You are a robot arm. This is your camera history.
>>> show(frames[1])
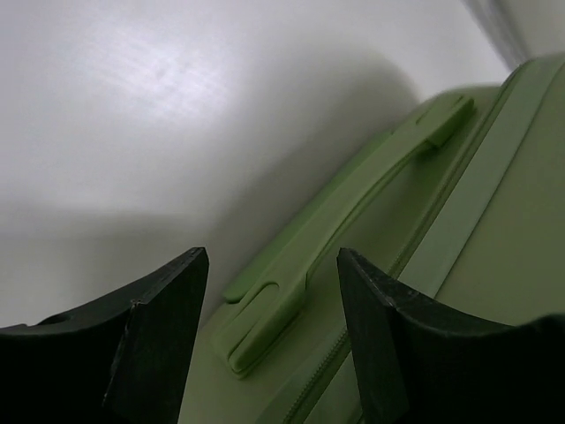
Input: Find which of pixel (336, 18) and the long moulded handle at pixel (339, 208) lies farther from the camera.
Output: Pixel (336, 18)
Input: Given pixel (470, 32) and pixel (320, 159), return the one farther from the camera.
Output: Pixel (470, 32)
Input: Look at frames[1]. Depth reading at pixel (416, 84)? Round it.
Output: Around 32 cm
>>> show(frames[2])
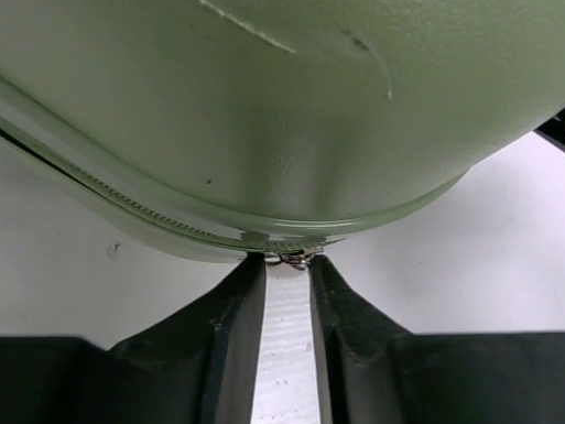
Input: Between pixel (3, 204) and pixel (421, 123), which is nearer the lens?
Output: Pixel (421, 123)
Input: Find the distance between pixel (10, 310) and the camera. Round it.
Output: Around 21 cm
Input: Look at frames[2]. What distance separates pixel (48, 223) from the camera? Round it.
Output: Around 22 cm
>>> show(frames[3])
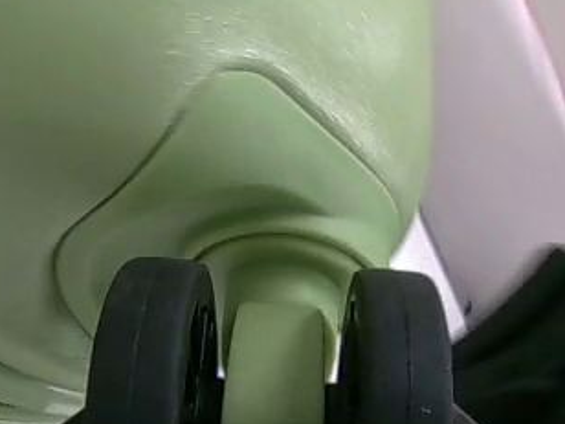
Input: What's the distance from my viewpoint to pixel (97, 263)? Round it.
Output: Around 17 cm
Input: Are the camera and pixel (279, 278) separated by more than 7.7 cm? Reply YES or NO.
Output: YES
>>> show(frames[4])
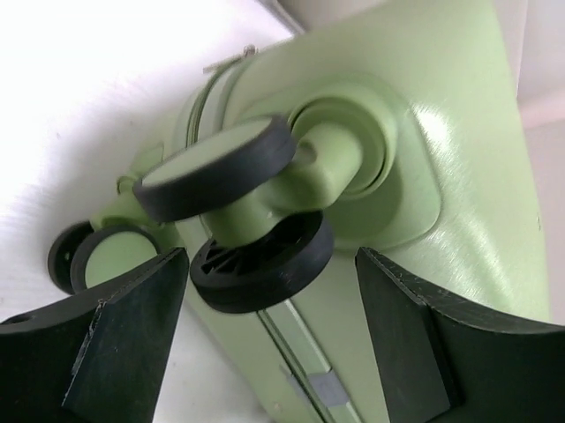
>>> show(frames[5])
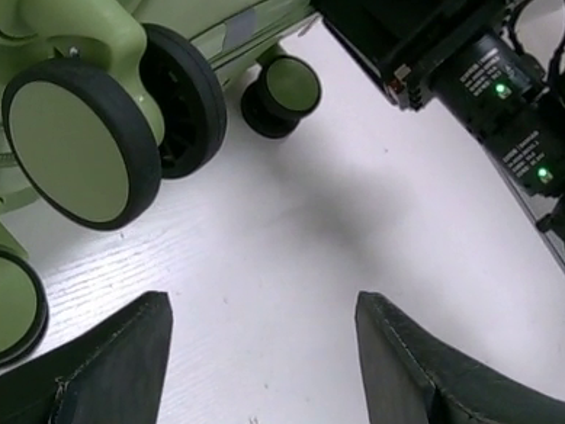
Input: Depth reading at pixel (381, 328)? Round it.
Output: Around 11 cm
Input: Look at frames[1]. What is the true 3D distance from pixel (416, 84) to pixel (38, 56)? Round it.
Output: Around 29 cm
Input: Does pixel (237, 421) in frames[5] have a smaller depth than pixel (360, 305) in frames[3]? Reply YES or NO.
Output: NO
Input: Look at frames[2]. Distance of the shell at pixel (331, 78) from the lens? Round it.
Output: Around 7 cm
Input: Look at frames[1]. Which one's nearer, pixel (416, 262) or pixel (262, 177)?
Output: Pixel (416, 262)
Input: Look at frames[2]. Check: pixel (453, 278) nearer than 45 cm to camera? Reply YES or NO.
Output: YES
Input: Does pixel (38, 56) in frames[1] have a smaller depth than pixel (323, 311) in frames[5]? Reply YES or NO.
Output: YES
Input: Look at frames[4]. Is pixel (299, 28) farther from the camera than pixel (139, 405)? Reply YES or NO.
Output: YES
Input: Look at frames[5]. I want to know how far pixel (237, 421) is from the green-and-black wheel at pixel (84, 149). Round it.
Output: Around 25 cm
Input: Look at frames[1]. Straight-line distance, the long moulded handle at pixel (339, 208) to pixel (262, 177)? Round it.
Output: Around 6 cm
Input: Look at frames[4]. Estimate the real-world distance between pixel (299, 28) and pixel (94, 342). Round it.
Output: Around 53 cm
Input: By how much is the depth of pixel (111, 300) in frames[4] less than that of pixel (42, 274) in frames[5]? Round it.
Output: 24 cm
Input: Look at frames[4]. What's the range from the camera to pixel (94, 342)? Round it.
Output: Around 8 cm
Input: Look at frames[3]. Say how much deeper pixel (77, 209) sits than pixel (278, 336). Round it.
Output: Around 4 cm
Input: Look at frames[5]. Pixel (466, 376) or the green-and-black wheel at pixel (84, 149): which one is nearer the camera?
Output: Pixel (466, 376)
